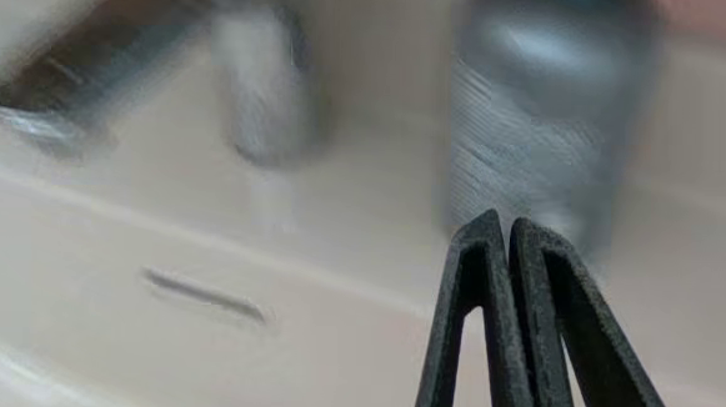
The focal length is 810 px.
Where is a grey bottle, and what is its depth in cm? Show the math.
Pixel: (559, 41)
Edge pixels: (466, 15), (659, 50)
Size in the image = √((659 − 466)² + (50 − 15)²) = 196 px
Real size ≈ 6.9 cm
Distance from the camera = focal length × real size ÷ size in the image = 810 × 6.9 ÷ 196 = 28.5 cm
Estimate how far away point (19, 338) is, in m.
0.430
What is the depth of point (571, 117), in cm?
28.3
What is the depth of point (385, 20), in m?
0.384
